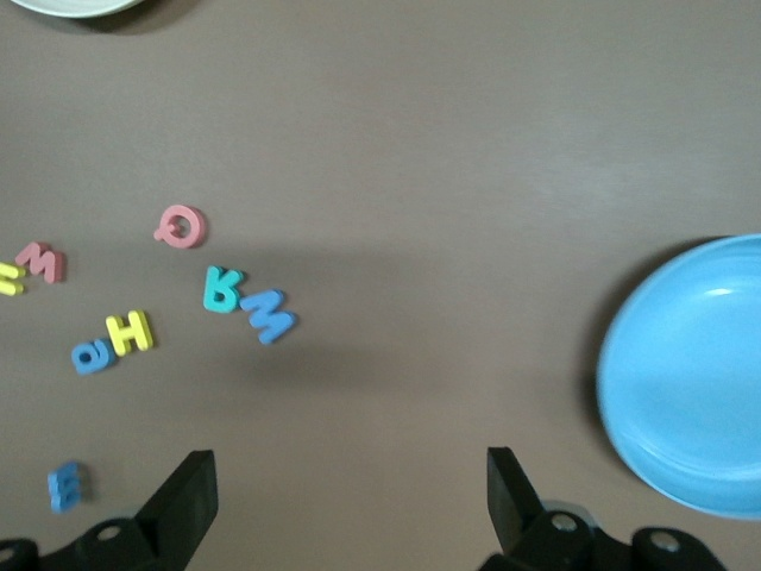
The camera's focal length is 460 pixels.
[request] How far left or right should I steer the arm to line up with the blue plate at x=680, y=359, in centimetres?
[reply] right by 22.4 cm
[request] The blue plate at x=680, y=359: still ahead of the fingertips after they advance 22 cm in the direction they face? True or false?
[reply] false
